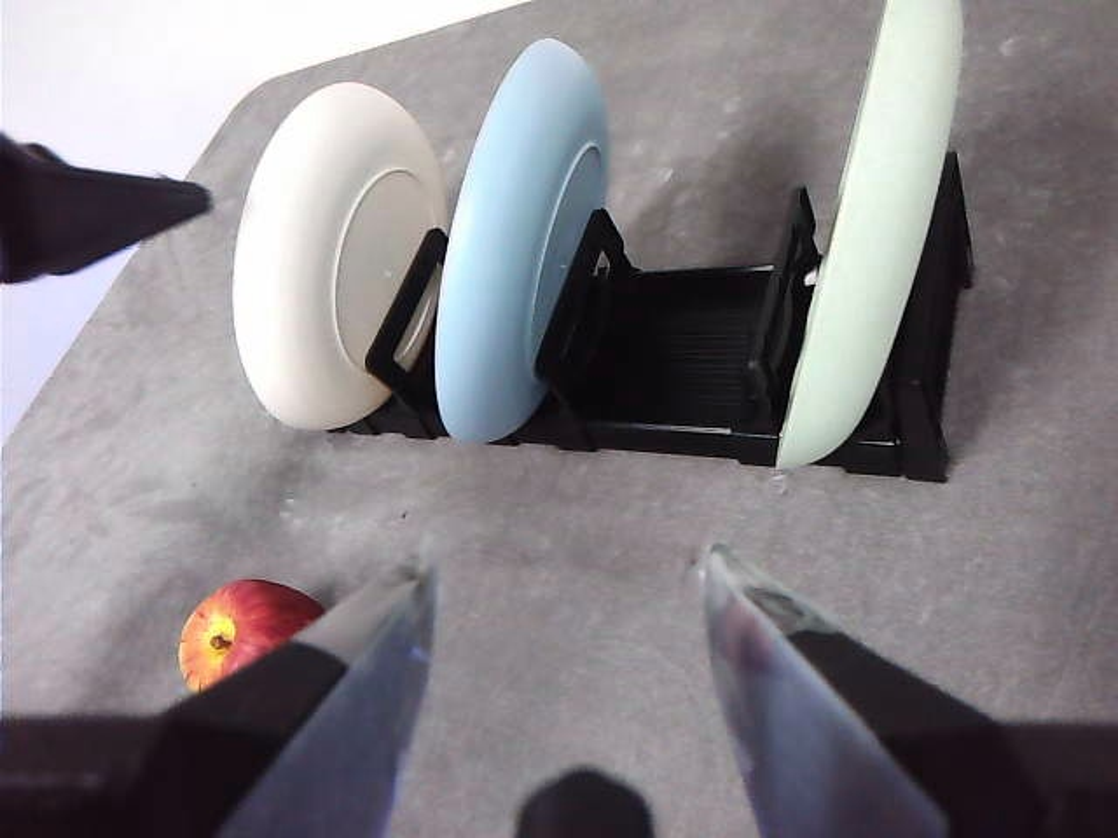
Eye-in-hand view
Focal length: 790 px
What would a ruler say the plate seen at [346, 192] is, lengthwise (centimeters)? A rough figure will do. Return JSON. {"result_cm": 19}
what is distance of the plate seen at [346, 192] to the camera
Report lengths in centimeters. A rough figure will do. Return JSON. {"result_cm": 41}
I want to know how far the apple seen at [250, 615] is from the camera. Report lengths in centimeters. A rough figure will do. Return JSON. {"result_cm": 41}
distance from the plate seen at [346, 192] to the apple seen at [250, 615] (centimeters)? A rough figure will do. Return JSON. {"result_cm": 23}
